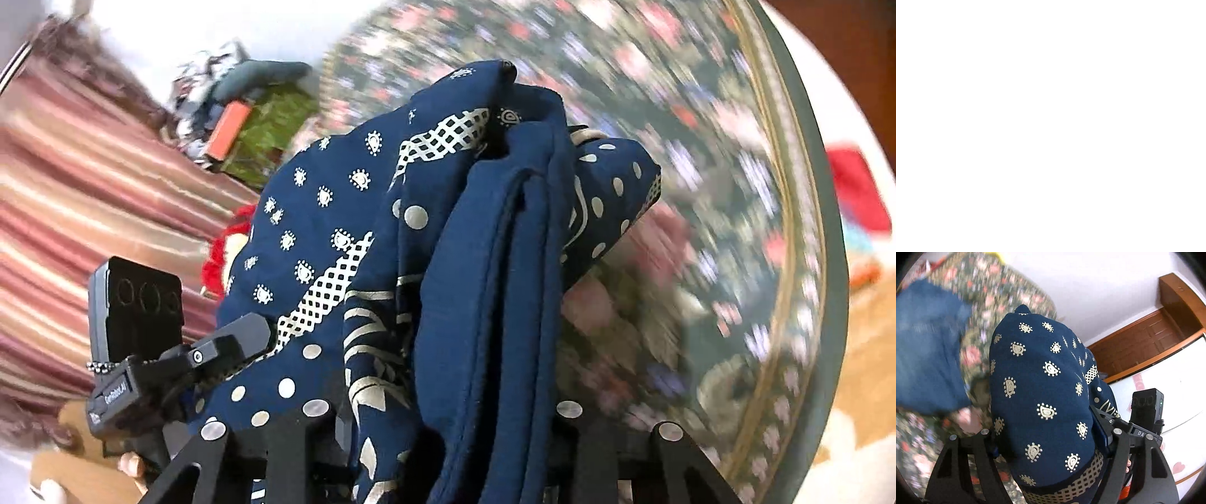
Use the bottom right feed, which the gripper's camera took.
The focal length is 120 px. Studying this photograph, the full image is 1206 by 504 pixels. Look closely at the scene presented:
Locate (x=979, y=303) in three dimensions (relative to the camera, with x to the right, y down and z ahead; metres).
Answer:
(-0.239, -0.241, 0.284)

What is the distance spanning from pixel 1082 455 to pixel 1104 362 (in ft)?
6.707

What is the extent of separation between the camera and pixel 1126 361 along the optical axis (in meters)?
1.628

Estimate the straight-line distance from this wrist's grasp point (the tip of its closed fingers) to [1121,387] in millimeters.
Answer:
1244

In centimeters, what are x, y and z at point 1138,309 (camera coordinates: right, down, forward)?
(151.7, -117.7, 140.1)

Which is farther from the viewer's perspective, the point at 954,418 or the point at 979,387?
the point at 979,387

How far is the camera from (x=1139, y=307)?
135.2cm

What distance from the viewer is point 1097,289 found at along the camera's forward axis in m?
1.120

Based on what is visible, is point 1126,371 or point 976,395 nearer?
point 976,395

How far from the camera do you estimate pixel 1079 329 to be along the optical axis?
6.121 feet

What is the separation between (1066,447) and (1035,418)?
3.3cm

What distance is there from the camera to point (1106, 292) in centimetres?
114.9

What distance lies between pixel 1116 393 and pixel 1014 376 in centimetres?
129.7

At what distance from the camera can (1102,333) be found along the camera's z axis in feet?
6.623

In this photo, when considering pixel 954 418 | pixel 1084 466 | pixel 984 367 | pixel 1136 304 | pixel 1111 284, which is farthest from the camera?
pixel 1136 304

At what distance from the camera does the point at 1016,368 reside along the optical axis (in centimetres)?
9.8

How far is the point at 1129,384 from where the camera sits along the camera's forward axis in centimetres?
106.4

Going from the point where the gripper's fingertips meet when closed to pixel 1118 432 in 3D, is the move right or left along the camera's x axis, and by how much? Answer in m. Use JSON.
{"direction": "right", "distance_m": 0.057}

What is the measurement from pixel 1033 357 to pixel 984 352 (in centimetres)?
21.7

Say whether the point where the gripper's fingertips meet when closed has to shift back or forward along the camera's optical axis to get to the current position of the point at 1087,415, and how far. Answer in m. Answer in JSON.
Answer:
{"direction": "back", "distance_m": 0.030}

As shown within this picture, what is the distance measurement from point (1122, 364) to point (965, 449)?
6.662 ft

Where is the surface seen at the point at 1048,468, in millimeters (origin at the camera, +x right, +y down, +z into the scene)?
(-2, 67, 68)

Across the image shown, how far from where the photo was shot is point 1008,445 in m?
0.077

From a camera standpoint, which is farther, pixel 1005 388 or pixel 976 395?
pixel 976 395

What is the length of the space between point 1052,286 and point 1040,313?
97.9cm

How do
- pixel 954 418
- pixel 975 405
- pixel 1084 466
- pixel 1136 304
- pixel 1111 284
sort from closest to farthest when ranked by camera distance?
pixel 1084 466 → pixel 954 418 → pixel 975 405 → pixel 1111 284 → pixel 1136 304

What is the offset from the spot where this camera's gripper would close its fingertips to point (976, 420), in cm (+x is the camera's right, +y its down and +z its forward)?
(-14.8, 5.0, 5.8)
